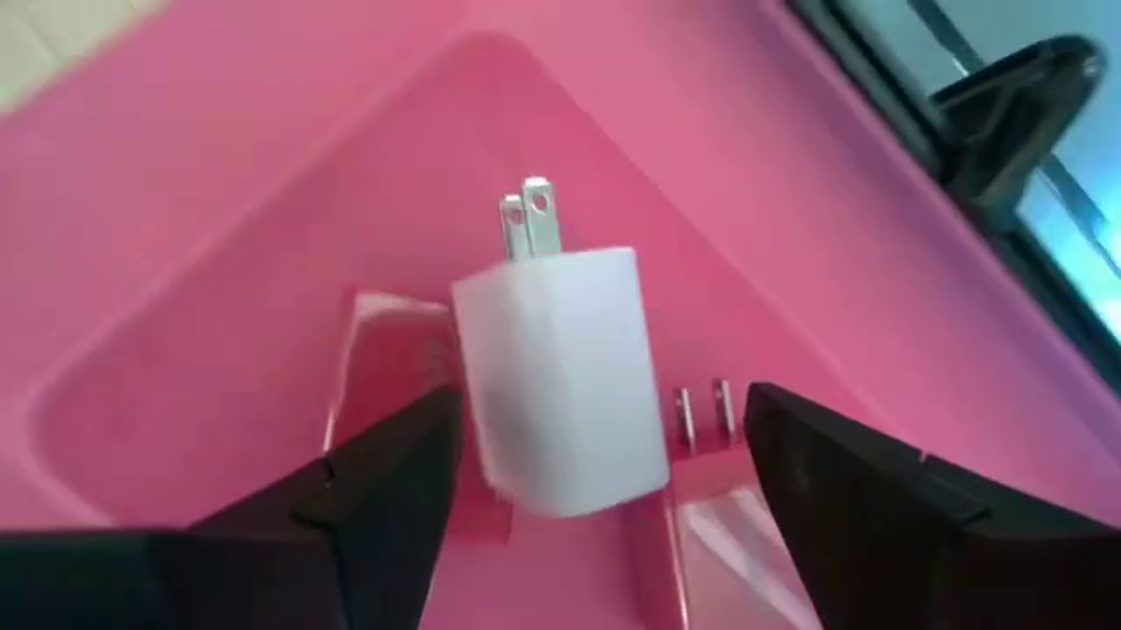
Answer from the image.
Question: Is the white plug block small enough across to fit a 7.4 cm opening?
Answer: Yes

